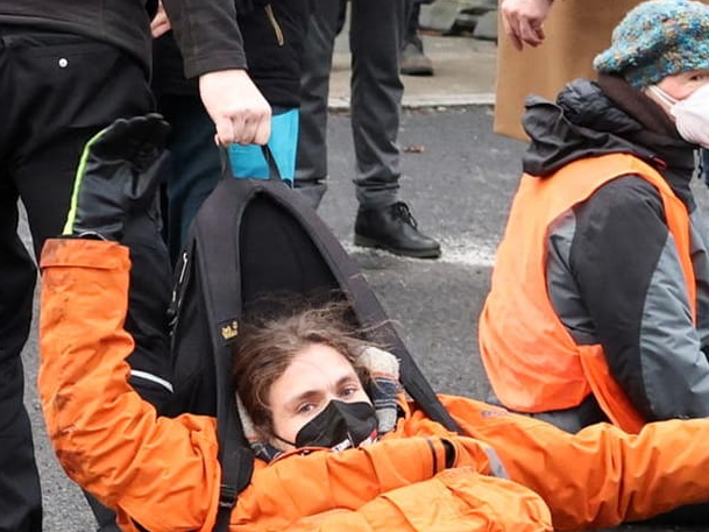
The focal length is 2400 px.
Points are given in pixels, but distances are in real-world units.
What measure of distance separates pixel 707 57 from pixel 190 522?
70.9 inches

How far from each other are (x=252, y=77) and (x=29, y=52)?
128cm

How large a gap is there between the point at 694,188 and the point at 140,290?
4.37 m

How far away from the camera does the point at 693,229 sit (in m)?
4.99

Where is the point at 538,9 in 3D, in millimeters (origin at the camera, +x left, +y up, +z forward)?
(-438, 610, 5711)

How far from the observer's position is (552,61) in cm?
597

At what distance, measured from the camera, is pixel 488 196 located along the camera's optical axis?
7968 mm

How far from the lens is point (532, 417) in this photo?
189 inches

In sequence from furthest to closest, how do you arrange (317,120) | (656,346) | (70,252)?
(317,120), (656,346), (70,252)

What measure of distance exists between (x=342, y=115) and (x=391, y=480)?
5413mm

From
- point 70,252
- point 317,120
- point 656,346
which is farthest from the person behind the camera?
point 317,120

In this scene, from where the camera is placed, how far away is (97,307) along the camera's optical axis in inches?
141

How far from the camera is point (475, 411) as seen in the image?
4.01 m

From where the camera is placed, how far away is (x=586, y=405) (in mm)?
4828

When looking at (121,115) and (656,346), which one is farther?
(656,346)

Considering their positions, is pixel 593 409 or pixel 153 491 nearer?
pixel 153 491

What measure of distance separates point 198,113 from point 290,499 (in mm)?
1202

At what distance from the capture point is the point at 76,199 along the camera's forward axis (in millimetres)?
3622

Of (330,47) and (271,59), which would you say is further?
(330,47)

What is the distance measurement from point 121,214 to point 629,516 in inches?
40.0

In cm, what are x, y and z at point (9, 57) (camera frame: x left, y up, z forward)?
(53, 32, 371)

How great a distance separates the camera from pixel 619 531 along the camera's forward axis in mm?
4852

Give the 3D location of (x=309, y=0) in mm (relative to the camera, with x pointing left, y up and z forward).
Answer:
(112, 654, 5917)
